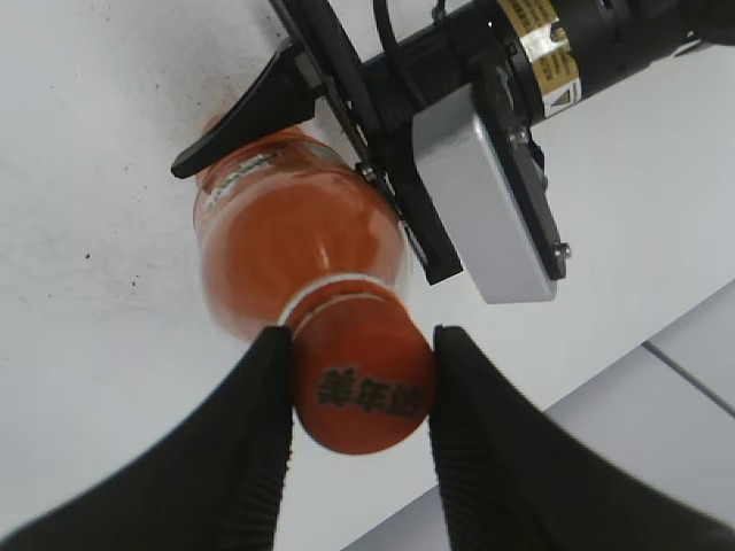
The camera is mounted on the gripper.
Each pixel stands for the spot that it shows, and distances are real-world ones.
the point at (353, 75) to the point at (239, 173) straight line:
2.4 inches
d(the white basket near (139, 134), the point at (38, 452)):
white basket not visible
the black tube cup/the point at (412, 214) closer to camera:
not in frame
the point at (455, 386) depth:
3.7 inches
